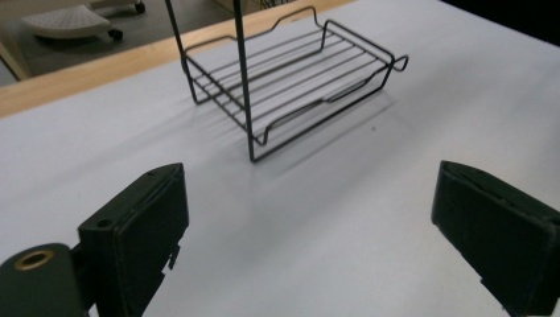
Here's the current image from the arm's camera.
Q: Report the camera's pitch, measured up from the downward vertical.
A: 40 deg
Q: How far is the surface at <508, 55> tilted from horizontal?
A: 0 deg
